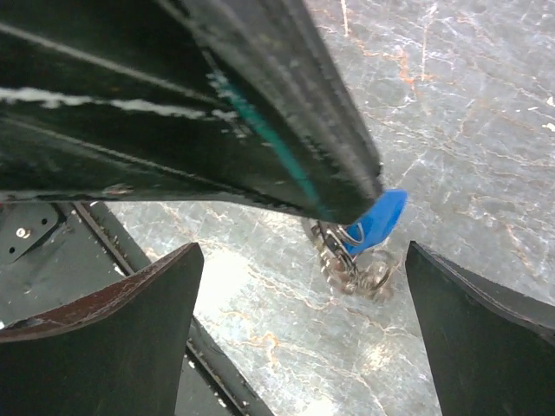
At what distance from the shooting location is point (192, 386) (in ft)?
1.077

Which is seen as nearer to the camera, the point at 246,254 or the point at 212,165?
the point at 212,165

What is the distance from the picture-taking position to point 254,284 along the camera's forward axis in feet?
1.106

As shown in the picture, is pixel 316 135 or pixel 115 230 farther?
pixel 115 230

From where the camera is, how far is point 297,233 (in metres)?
0.340

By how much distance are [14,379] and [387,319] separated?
11.53 inches

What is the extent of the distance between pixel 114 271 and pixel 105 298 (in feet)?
0.959

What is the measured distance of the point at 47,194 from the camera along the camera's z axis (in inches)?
2.65

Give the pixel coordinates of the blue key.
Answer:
[377, 221]

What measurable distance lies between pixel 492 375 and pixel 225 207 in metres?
0.297

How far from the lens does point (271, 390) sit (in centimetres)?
31.6

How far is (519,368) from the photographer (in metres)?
0.068

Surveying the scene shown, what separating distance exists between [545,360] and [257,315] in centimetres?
28.7

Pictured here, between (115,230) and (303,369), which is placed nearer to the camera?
(303,369)

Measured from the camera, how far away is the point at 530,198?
30.7cm

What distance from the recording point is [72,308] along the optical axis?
9.0 centimetres

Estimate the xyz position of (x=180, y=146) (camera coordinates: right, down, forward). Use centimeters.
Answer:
(-1.6, -1.0, 6.3)

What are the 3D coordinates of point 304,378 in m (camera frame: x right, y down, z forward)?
(0.023, 0.144, 0.313)
